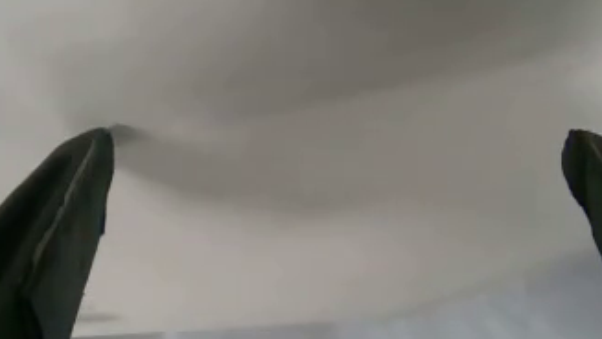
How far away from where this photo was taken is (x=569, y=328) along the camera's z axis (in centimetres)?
62.7

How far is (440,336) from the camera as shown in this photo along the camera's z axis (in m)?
0.70

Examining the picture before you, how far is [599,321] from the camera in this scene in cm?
61.2

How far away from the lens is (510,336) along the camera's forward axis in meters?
0.66
